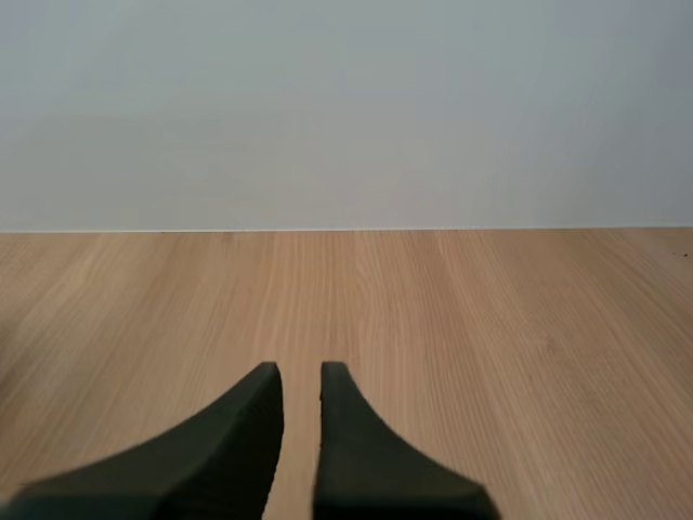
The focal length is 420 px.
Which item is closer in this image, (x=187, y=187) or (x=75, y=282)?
(x=75, y=282)

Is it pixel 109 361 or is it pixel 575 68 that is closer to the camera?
pixel 109 361

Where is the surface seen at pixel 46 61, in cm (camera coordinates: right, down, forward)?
(-24.6, -16.5, 33.8)

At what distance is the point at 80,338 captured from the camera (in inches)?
12.41

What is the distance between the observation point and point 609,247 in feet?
1.373

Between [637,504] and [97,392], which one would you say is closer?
[637,504]

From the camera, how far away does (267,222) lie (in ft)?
1.424

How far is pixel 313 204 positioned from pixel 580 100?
26.1 centimetres

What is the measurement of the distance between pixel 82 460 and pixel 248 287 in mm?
171

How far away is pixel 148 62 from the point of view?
1.116 ft

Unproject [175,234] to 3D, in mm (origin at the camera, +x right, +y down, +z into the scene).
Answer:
(-179, -31, 434)

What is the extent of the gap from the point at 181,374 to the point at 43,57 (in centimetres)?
28.0

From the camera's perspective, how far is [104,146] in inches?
15.04

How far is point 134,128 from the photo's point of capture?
37.2 centimetres

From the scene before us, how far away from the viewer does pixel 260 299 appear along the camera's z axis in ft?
1.160

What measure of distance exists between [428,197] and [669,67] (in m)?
0.227

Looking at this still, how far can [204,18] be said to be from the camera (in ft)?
1.058

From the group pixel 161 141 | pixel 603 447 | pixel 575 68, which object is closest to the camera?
pixel 603 447

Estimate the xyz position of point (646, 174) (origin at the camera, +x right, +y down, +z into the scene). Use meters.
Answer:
(0.296, -0.089, 0.412)

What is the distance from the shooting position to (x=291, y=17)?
0.324 metres

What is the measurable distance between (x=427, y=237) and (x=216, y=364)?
9.52 inches

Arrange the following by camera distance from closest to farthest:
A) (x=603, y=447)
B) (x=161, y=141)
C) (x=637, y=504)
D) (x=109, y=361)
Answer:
(x=637, y=504), (x=603, y=447), (x=109, y=361), (x=161, y=141)

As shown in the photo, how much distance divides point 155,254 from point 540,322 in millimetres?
353
